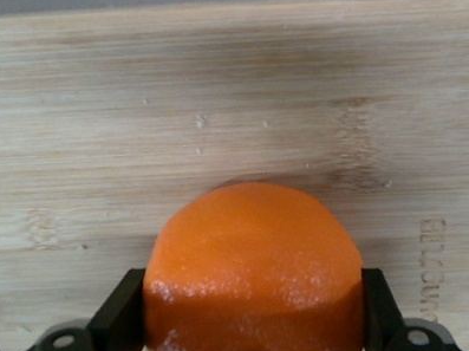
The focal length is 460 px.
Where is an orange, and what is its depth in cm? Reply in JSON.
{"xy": [254, 298], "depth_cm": 12.4}
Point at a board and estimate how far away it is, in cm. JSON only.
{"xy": [60, 131], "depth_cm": 16.6}
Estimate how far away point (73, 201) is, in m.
0.17
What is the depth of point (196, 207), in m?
0.15
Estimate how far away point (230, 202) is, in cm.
14.5
